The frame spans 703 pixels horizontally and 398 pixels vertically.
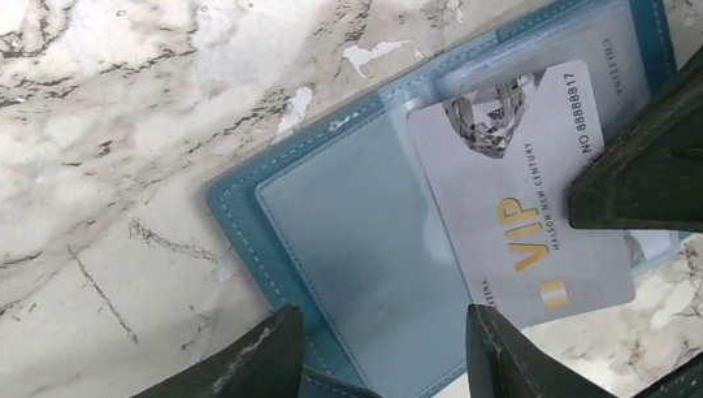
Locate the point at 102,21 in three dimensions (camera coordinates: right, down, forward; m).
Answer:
(-0.059, -0.042, 0.146)

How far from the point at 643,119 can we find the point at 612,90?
0.033m

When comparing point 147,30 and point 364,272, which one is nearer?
point 147,30

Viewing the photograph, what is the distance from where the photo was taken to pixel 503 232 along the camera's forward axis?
0.182m

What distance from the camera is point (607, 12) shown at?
181mm

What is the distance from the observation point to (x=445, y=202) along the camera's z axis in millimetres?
181

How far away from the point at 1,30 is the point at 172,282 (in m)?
0.072

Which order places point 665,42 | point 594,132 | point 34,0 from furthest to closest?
point 665,42 > point 594,132 > point 34,0

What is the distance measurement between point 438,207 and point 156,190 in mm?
84

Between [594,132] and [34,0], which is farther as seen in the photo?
[594,132]

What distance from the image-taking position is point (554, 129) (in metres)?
0.170

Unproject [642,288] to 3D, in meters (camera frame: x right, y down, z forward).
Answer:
(0.124, 0.037, 0.224)

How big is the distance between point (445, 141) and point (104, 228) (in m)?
0.099

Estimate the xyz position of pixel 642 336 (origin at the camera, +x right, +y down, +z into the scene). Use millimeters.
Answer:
(128, 60, 230)

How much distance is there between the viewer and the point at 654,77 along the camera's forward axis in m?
0.189

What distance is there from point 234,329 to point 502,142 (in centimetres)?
10.0

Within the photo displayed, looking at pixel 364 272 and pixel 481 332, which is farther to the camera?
pixel 364 272

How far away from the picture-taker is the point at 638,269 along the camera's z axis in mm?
193

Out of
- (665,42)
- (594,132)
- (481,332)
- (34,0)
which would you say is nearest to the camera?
(481,332)

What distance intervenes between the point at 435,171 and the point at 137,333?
10.0 centimetres

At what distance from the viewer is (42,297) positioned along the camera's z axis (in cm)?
15.3

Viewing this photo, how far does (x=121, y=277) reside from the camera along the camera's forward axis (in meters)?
0.158

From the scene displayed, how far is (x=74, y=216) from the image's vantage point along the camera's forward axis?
0.499 ft
